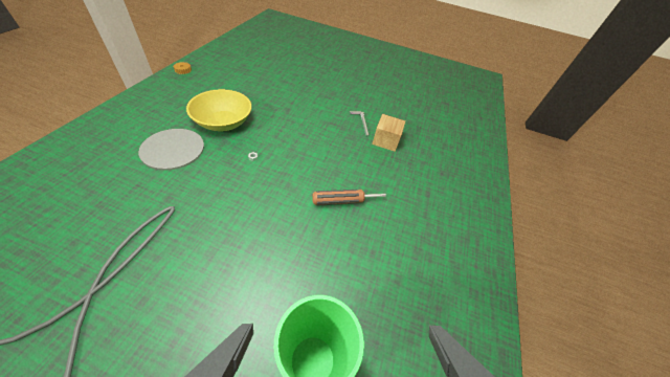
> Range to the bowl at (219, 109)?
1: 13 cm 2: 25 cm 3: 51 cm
3
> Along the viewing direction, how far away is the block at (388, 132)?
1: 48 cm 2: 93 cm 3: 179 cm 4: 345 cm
1
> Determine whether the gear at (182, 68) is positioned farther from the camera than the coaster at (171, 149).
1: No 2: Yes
2
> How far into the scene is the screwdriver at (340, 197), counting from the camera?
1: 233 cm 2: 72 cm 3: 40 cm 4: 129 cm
3
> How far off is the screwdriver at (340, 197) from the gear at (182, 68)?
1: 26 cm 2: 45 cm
2
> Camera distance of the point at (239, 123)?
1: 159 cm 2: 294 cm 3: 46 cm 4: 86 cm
3
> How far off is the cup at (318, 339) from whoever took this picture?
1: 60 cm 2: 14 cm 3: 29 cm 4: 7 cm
3
